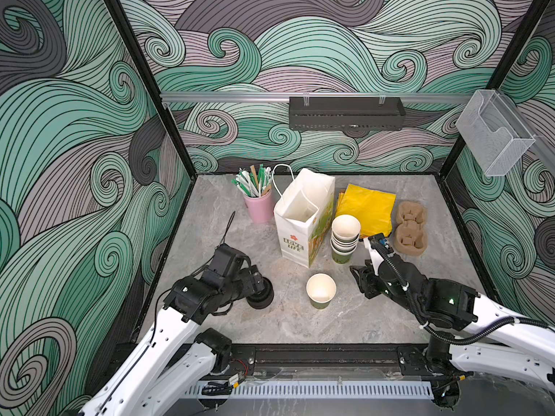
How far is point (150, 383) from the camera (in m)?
0.44
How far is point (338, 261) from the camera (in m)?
0.92
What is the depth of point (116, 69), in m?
0.78
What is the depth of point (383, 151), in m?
1.19
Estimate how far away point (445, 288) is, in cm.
50.3
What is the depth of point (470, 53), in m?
0.86
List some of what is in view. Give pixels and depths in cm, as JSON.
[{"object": "brown pulp cup carrier", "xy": [411, 239], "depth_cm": 97.2}, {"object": "pink holder cup", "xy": [260, 209], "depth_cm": 101.9}]
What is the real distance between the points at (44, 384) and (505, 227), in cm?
132.0
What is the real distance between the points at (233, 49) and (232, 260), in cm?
68.8
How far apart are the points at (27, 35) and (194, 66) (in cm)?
41.1
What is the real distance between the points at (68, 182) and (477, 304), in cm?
91.2
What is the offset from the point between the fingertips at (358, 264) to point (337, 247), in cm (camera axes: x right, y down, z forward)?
-4.1, -2.2, 12.1
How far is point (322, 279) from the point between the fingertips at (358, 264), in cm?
13.9
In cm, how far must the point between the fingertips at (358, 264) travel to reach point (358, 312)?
22.5
